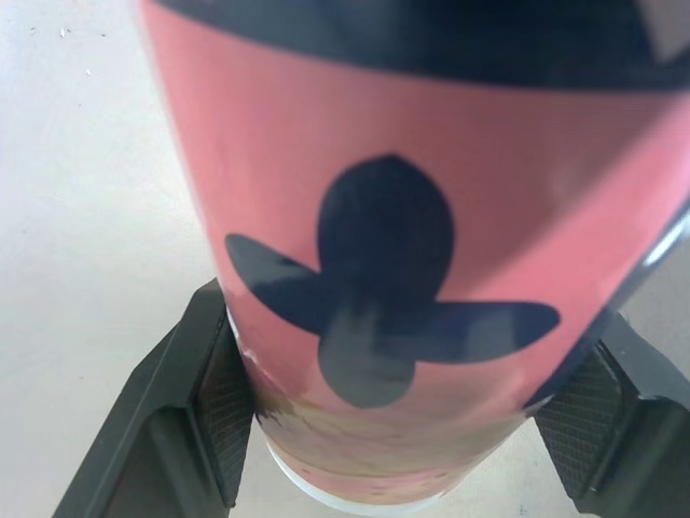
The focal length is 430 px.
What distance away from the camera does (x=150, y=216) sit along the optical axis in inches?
5.31

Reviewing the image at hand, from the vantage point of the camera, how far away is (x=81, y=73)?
143mm

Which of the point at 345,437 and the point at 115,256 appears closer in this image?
the point at 345,437

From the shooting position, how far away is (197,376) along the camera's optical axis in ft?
0.197

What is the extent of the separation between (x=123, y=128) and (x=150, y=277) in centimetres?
5.2

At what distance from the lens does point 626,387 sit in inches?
2.34

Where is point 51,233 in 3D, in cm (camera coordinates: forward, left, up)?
(13.3, 9.4, 0.8)

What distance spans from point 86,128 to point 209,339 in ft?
0.376

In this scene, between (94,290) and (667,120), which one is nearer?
(667,120)

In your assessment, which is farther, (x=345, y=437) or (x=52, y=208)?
(x=52, y=208)

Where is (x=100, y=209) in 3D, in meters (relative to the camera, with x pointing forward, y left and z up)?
(0.135, 0.079, 0.016)

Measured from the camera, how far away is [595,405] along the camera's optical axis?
64 millimetres

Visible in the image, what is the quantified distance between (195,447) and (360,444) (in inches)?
0.94

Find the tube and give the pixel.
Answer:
[398, 247]

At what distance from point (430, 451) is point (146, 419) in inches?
1.63

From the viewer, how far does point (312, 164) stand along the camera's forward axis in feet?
0.149

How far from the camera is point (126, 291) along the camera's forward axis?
0.426ft

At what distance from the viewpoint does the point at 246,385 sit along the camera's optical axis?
7.3 centimetres
